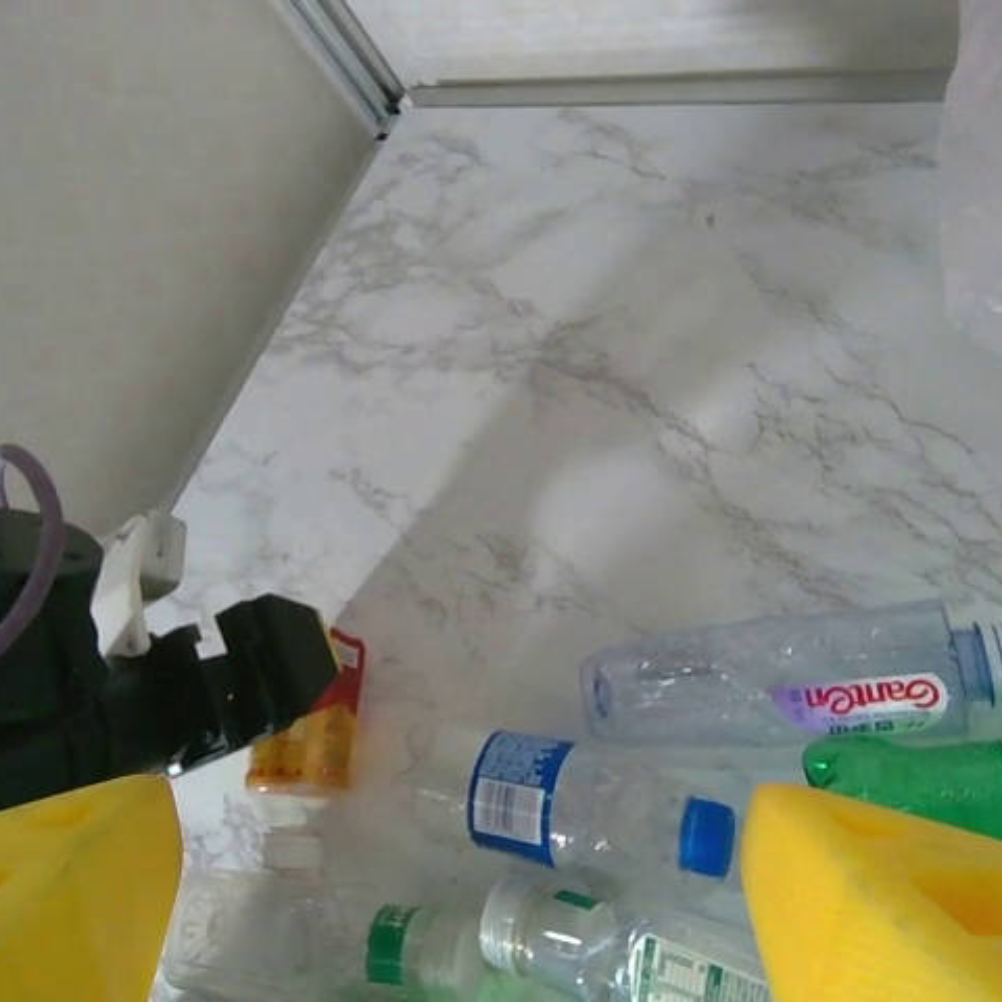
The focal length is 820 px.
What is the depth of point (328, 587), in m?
0.548
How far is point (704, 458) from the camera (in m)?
0.450
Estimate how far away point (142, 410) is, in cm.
69.9
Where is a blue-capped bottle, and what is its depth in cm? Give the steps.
Position in the image: (547, 802)
Opposite edges: (561, 869), (597, 753)
Size in the image = sqrt((597 - 561)^2 + (869 - 753)^2) = 121 px
Physical size: about 5.2 cm
Distance = focal length * physical size / size in the image = 820 * 5.2 / 121 = 35.2 cm
